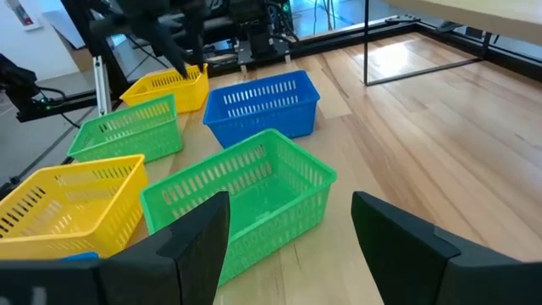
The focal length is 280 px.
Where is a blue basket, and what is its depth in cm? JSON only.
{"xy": [286, 92], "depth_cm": 43.1}
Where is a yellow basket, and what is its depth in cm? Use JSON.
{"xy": [70, 212], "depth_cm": 35.0}
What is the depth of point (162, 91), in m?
0.494
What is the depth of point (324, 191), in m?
0.228
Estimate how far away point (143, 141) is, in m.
0.387
